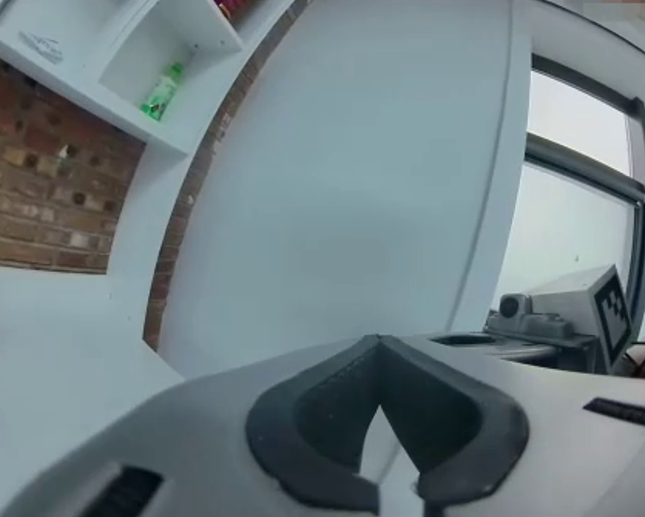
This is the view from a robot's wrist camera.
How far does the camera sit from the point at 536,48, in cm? 63.0 centimetres
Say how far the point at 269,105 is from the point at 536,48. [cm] 154.2 centimetres
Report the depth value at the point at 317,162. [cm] 76.2 centimetres
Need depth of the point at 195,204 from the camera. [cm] 94.2 centimetres
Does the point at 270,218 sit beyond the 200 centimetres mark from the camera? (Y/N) N
